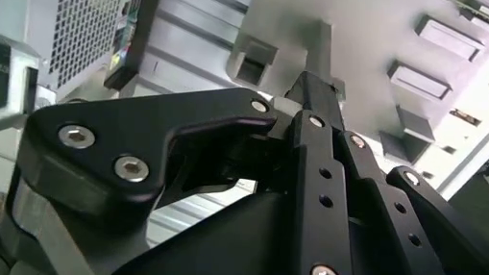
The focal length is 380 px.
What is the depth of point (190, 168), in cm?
10.3
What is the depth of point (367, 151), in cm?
12.6
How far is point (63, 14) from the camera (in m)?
0.224
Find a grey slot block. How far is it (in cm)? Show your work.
Position in the image: (440, 35)
Edge pixels: (419, 24), (478, 53)
Apparent size = sqrt((478 - 419)^2 + (53 - 24)^2) = 66 px
True size: about 5.9 cm
Distance from the camera = focal length * true size / apparent size = 380 * 5.9 / 66 = 34.0 cm
